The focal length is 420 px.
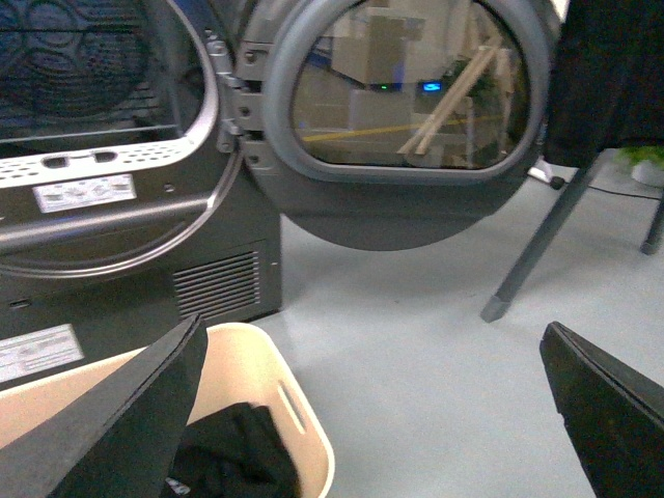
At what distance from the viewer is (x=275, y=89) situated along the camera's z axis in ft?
1.843

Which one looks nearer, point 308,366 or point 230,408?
point 230,408

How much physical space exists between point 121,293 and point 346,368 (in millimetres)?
421

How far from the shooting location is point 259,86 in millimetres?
581

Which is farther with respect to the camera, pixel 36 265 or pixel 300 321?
pixel 300 321

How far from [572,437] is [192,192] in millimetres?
663

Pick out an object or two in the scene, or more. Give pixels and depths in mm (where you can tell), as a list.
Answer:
- beige hamper (260,385)
- grey dryer (94,218): 615 mm

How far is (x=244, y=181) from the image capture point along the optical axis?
70.4 cm

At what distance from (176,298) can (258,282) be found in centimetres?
15.6

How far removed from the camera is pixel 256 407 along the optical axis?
560mm

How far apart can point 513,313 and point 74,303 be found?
2.953 ft

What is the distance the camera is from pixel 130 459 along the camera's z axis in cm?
7.1

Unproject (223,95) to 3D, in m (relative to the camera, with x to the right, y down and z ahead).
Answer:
(-0.158, -0.233, 0.605)

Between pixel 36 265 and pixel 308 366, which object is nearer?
pixel 36 265

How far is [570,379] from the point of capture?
0.290 feet

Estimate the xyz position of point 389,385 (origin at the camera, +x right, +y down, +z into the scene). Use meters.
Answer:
(0.106, 0.238, 0.756)

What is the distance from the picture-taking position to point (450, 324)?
3.023 feet

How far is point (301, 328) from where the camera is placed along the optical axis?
0.890m
